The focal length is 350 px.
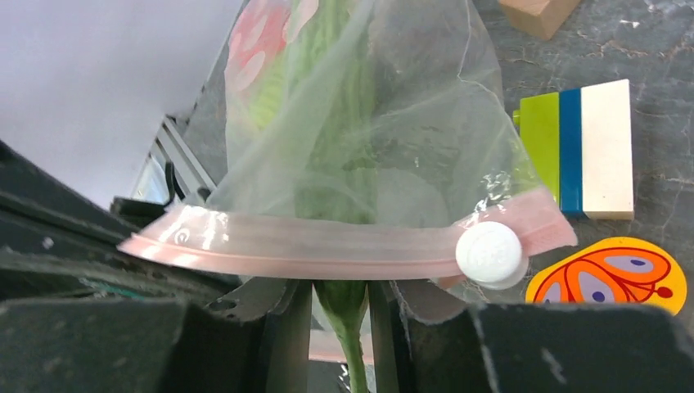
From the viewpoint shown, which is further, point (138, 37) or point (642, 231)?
point (138, 37)

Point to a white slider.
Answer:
(488, 253)

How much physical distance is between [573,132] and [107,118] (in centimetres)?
60.9

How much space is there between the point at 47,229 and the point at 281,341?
3.01 inches

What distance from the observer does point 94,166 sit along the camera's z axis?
0.569 meters

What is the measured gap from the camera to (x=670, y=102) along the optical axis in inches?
7.03

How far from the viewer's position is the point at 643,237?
0.176 m

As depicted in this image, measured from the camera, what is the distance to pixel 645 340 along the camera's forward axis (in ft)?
0.103

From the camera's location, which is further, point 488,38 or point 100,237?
point 488,38

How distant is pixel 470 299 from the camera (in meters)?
0.223

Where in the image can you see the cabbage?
(327, 123)

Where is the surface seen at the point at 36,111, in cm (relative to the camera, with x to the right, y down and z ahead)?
(-42.5, -11.8, 48.3)

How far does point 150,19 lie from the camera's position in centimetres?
50.2

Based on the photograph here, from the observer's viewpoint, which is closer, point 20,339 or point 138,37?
point 20,339

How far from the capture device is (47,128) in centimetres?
50.1

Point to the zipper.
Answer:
(327, 246)

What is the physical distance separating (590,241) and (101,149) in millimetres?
649

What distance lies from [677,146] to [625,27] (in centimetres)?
7.4

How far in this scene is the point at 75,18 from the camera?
454mm

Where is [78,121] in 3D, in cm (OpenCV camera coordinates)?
(-39.5, -11.3, 51.8)
